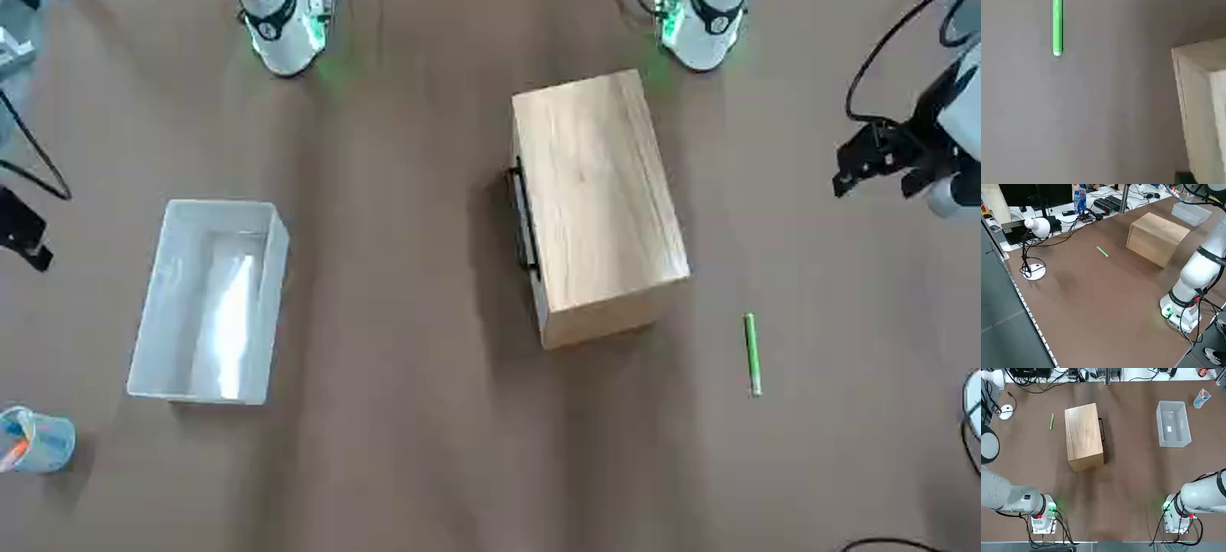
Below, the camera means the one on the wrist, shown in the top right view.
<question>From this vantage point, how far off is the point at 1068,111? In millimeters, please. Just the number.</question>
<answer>624</answer>
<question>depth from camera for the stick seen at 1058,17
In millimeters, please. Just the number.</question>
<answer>580</answer>
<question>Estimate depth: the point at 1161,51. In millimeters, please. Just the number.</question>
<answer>600</answer>
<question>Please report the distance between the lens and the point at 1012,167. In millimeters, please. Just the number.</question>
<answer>649</answer>
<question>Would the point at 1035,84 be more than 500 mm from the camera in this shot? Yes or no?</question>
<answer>Yes</answer>
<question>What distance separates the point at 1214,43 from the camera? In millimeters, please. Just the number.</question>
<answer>561</answer>
